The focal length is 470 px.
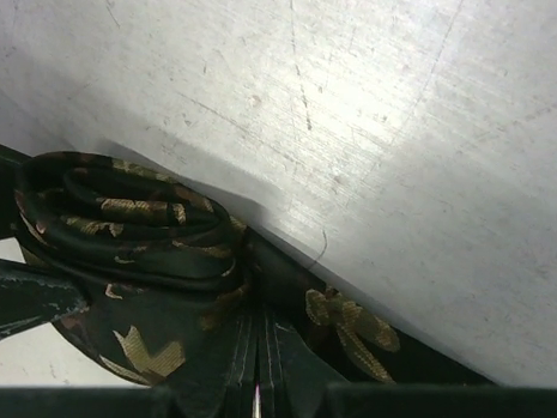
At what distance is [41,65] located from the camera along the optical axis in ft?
0.540

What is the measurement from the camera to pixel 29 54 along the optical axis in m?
0.165

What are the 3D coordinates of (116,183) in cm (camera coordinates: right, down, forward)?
(-5.1, -0.8, 14.6)

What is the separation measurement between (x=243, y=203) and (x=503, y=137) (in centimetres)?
7.3

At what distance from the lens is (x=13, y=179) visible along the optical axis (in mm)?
154

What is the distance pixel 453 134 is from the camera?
107mm

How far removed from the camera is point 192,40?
13.1 cm

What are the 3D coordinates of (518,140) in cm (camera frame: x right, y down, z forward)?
(5.0, -1.4, 10.1)

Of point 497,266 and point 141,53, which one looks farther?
point 141,53

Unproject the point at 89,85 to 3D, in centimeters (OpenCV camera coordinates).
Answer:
(-6.3, -4.1, 15.7)

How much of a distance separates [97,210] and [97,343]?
43 mm

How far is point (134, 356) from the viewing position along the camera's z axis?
143mm

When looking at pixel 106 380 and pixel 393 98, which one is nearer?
pixel 393 98

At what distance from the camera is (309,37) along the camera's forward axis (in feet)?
0.376

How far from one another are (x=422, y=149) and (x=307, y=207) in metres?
0.036

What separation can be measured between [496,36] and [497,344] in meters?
0.074

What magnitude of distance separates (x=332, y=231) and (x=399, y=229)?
0.062 ft

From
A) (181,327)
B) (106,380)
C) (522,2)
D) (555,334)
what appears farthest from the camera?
(106,380)

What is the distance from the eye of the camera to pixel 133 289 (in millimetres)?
131

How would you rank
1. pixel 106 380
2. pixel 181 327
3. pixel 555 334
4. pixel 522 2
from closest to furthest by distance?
pixel 522 2 < pixel 555 334 < pixel 181 327 < pixel 106 380

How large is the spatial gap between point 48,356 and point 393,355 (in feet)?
0.689

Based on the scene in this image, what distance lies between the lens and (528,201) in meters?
0.104
